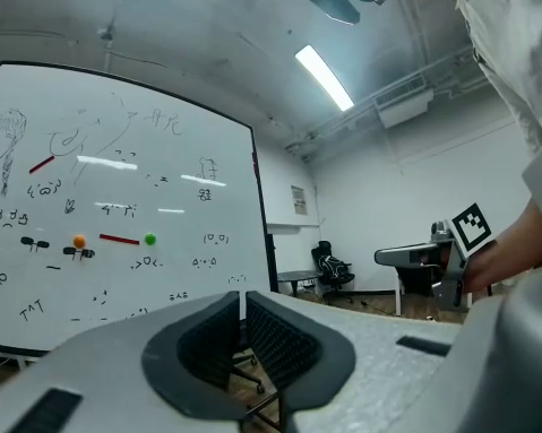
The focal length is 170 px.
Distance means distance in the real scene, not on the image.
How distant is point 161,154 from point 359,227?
357.2cm

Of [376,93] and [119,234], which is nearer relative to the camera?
[119,234]

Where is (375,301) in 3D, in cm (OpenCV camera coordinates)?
(181.3, 143.6, 263.3)

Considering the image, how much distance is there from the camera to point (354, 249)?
10.899ft

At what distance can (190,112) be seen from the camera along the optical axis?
58.4 cm

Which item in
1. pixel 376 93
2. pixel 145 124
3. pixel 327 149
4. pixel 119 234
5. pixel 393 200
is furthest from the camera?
pixel 327 149

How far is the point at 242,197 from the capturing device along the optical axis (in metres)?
0.699

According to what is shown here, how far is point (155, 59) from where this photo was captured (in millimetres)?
1196

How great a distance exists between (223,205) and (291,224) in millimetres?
2503

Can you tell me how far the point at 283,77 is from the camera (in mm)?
2082

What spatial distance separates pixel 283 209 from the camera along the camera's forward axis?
2.963 metres

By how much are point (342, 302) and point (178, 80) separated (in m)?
4.270

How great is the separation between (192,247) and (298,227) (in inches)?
113.57

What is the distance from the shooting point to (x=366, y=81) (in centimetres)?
233.7

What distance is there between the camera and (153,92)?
464mm

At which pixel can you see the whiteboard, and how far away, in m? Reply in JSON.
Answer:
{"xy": [103, 202], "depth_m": 0.316}

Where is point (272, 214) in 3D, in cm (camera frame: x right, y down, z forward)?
(2.0, -3.6, 271.4)

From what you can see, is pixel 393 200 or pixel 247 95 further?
pixel 393 200
